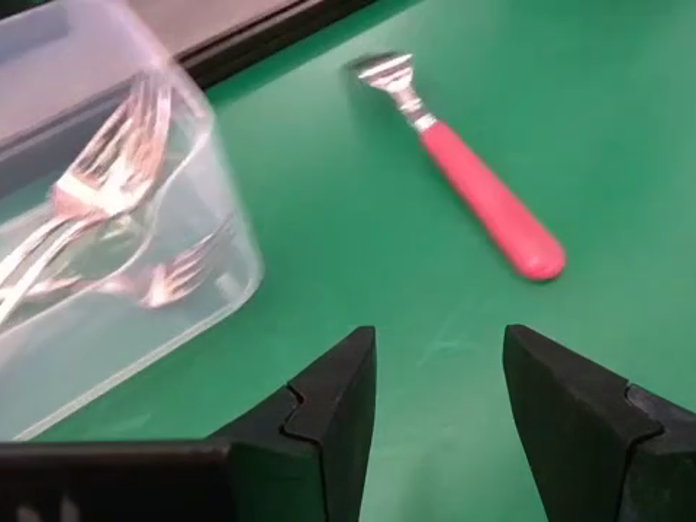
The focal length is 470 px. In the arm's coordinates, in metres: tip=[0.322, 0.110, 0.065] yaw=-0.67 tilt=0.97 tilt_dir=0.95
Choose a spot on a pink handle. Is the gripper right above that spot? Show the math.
Pink handle: pixel (532, 251)
Spot straight below the gripper: (439, 434)
Offset right in the picture ≈ 0.043 m
Offset up in the picture ≈ 0.072 m
Picture right, in the arm's axes = (cos(yaw), sin(yaw)) = (cos(-0.67), sin(-0.67)) = (0.784, -0.621)
Picture up, in the arm's axes = (-sin(yaw), cos(yaw)) = (0.621, 0.784)
Move = offset right × picture right + offset up × picture up = 0.043 × (0.784, -0.621) + 0.072 × (0.621, 0.784) = (0.078, 0.030) m
New position = tip + move = (0.322, 0.110) + (0.078, 0.030) = (0.400, 0.140) m
Length of the move = √(0.078² + 0.030²) = 0.084 m
Lined up (within 0.02 m)? 0.084 ≥ 0.02, so no
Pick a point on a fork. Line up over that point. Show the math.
Fork: pixel (171, 280)
Spot straight below the gripper: (439, 434)
Offset right in the picture ≈ -0.094 m
Offset up in the picture ≈ 0.045 m
Picture right, in the arm's axes = (cos(yaw), sin(yaw)) = (cos(-0.67), sin(-0.67)) = (0.784, -0.621)
Picture up, in the arm's axes = (-sin(yaw), cos(yaw)) = (0.621, 0.784)
Move = offset right × picture right + offset up × picture up = -0.094 × (0.784, -0.621) + 0.045 × (0.621, 0.784) = (-0.046, 0.094) m
New position = tip + move = (0.322, 0.110) + (-0.046, 0.094) = (0.276, 0.204) m
Length of the move = √((-0.046)² + 0.094²) = 0.105 m
Lined up to begin with (within 0.02 m)? 0.105 ≥ 0.02, so no
